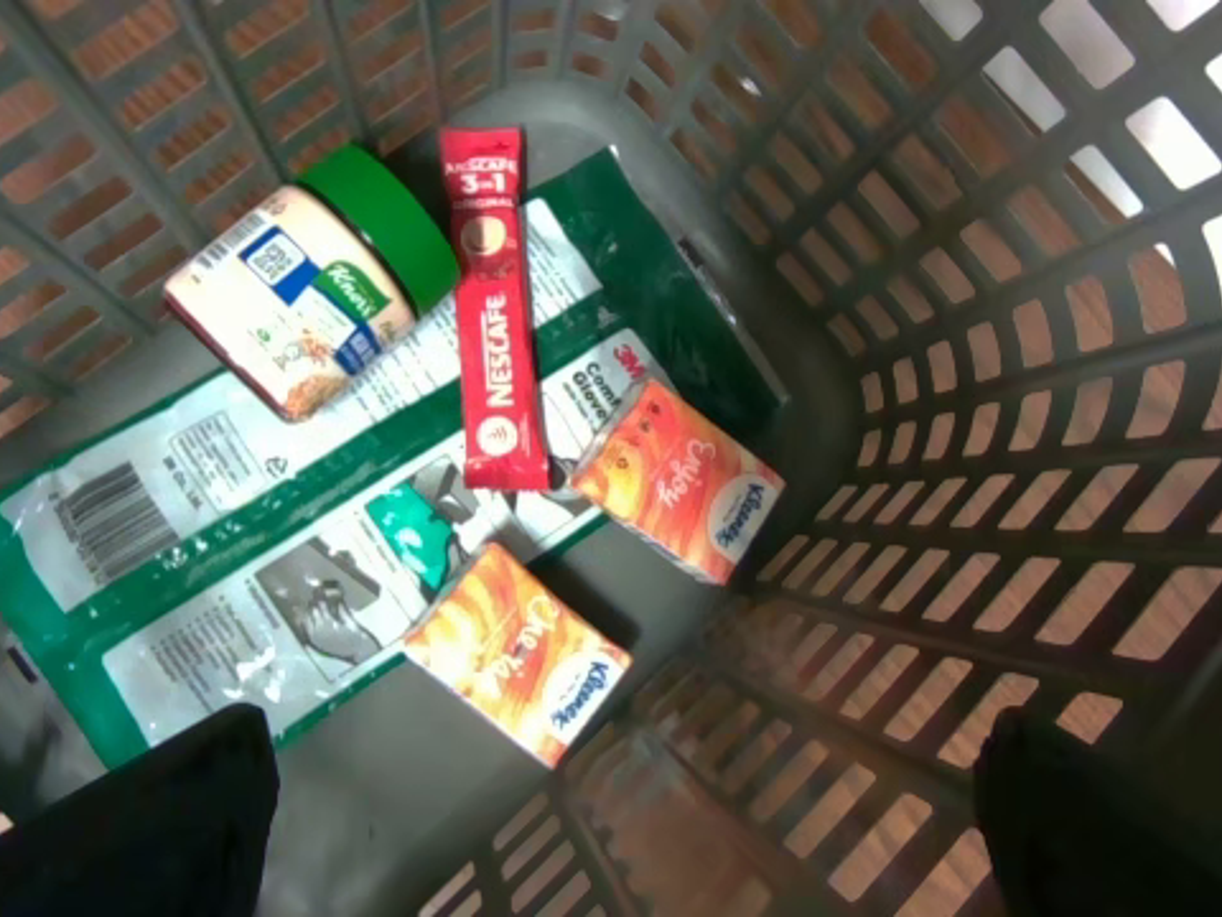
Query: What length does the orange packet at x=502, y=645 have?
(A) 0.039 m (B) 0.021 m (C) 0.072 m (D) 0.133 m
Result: C
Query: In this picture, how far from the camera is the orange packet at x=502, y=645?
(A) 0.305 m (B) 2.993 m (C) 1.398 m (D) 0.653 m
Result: A
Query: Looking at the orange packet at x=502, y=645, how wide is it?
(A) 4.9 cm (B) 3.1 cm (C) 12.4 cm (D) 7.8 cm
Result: A
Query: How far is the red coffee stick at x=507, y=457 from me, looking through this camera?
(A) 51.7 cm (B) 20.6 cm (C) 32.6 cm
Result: C
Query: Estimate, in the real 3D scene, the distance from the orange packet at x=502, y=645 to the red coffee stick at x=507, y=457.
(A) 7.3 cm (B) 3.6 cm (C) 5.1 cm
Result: A
